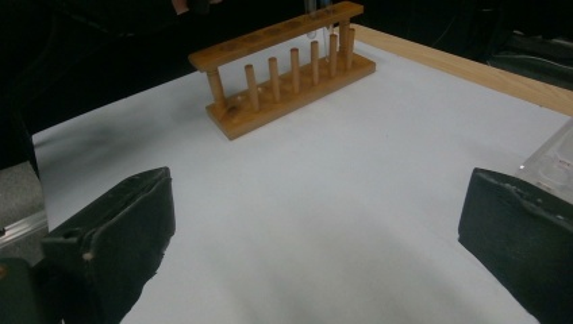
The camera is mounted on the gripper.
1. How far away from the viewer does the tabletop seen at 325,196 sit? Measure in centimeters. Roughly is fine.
Approx. 28 centimeters
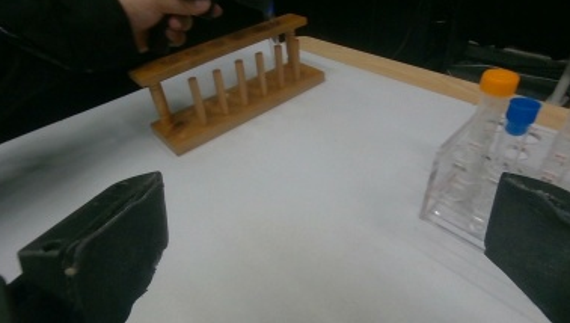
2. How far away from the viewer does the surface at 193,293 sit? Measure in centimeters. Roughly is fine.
Approx. 24 centimeters
